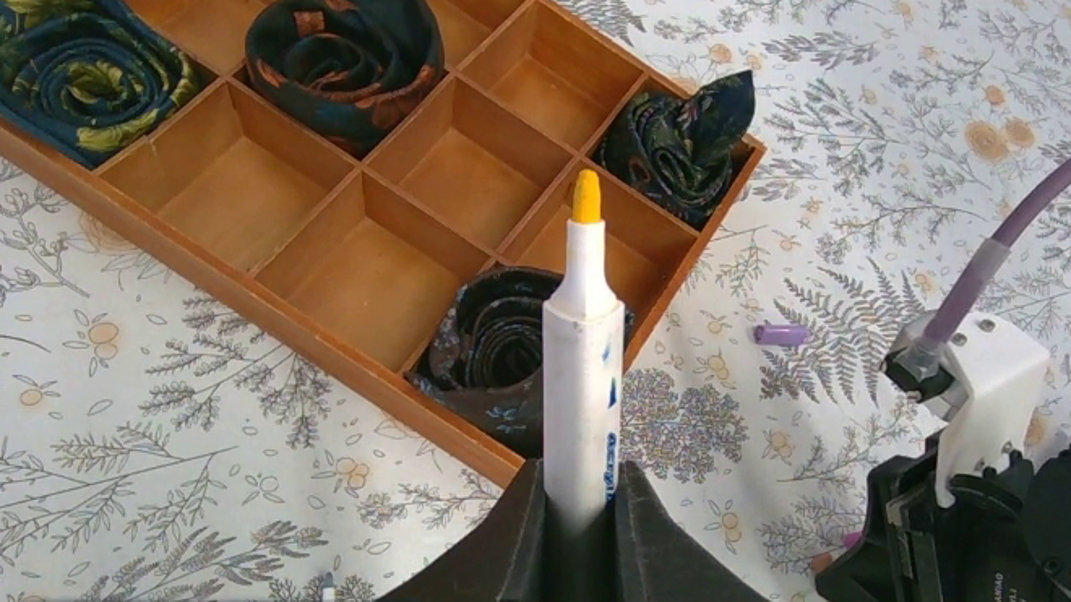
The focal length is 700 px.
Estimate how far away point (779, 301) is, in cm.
45.7
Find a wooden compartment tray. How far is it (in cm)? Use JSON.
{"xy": [335, 240], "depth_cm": 38.1}
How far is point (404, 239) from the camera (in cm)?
39.6
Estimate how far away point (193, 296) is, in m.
0.363
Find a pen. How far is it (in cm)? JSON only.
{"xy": [583, 309], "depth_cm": 10.3}
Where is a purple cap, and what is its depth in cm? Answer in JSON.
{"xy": [769, 333], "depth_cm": 43.8}
